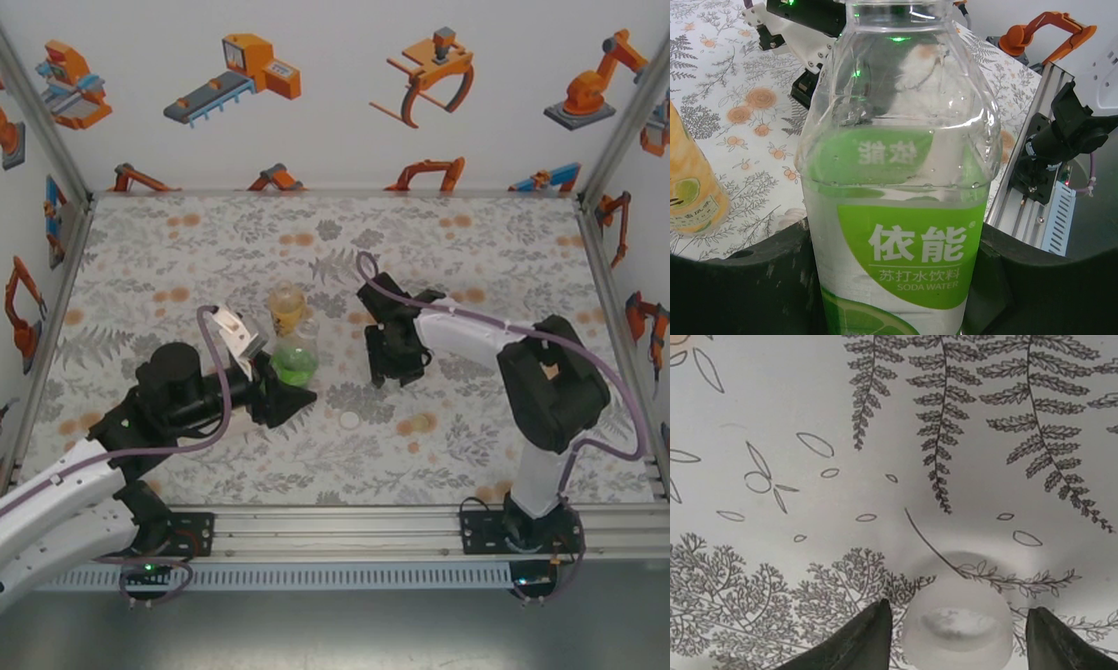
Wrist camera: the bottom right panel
Please estimate the fingertips' distance from the white translucent cap @ x=957, y=625. Answer in mm. Leave out the unit. Answer: 8
